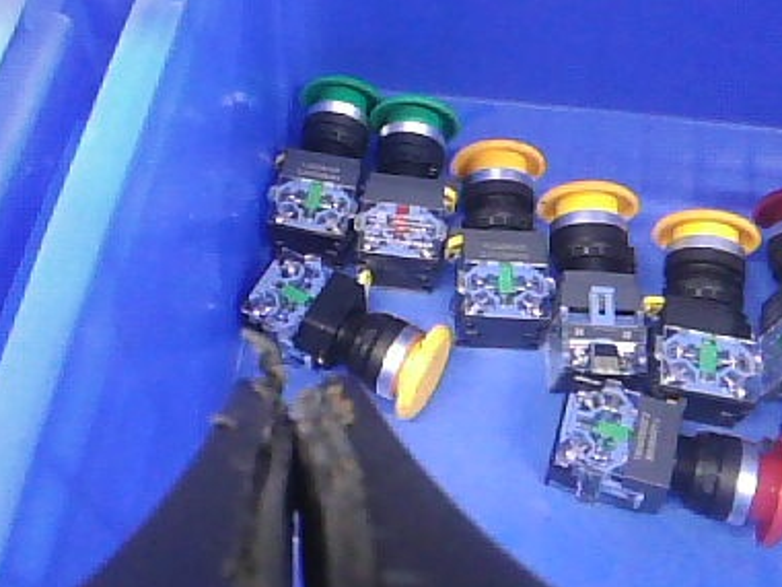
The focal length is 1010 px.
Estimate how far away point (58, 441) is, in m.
0.238
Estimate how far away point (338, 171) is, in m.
0.415
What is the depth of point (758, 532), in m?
0.341
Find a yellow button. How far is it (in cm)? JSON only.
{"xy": [422, 369], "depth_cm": 36.6}
